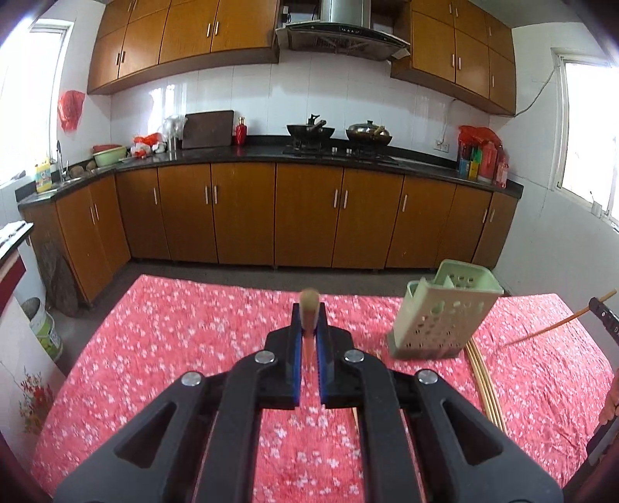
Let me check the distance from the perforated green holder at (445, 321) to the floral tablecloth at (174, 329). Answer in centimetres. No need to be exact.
39 cm
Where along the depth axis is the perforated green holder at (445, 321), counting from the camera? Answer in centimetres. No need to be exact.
26 cm
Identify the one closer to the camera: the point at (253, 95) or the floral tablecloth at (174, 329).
The floral tablecloth at (174, 329)
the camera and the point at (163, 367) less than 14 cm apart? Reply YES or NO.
NO
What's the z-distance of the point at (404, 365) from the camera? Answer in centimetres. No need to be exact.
30 cm
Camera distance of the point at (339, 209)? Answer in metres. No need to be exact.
1.35 m
